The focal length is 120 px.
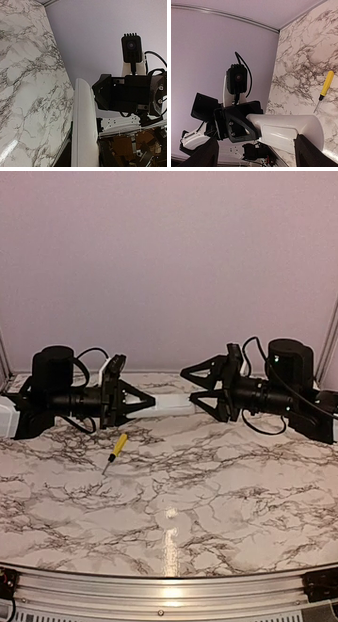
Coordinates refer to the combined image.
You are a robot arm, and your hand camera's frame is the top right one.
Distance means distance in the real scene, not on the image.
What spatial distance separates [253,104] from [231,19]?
70.2cm

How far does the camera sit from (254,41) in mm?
778

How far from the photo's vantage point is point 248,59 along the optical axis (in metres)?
0.769

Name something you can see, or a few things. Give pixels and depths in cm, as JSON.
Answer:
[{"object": "remote control", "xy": [288, 131], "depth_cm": 11.1}, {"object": "screwdriver", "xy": [324, 89], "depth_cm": 33.0}]

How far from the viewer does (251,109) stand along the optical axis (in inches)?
8.77

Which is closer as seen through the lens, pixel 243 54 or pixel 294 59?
pixel 294 59

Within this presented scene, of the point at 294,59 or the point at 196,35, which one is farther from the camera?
the point at 196,35

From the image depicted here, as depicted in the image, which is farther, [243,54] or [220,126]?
[243,54]

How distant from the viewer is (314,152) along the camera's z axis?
2.50 inches

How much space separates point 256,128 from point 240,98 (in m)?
0.094

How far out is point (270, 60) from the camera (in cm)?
81.5

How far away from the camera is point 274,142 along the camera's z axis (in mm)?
129

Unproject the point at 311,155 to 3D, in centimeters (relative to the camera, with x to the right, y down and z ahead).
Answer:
(3.7, 4.7, 6.3)

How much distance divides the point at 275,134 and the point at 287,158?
41.6 cm

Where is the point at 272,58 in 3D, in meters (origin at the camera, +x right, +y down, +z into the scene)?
(0.122, -0.173, 0.818)

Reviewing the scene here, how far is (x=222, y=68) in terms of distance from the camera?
722 mm

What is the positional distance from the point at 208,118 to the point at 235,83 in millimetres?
136

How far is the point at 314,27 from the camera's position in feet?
1.405
